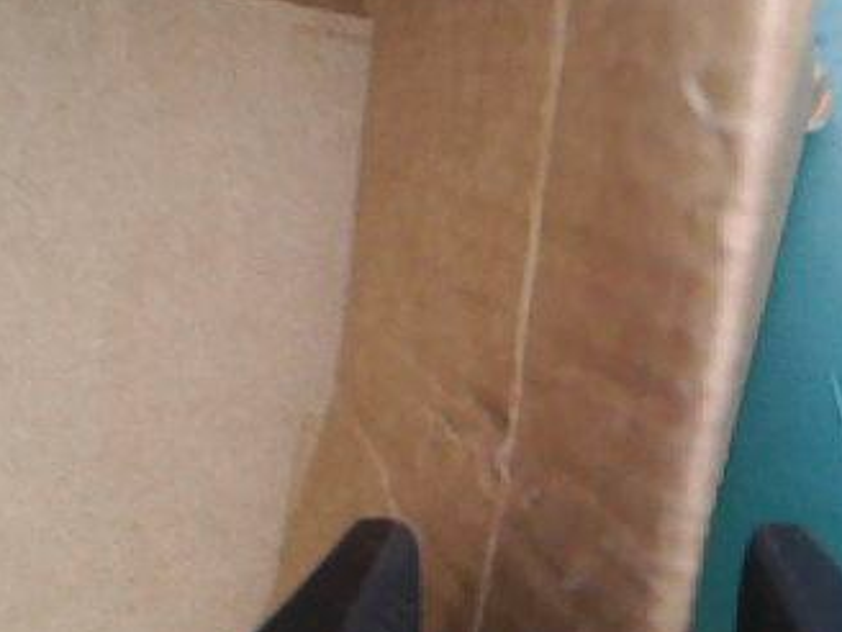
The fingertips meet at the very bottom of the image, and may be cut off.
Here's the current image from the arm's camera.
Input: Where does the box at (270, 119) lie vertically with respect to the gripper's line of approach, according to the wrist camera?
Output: Viewed through the wrist-mounted camera, the box is displaced vertically from the gripper's boresight by 2.4 centimeters up.
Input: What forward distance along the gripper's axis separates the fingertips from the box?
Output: Depth-wise, along the approach, the box lies in front of the fingers by 10.3 centimeters.
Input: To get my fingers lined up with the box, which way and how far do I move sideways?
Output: Compared with the fingertips, the box sits off to the side by 5.0 centimeters to the left.
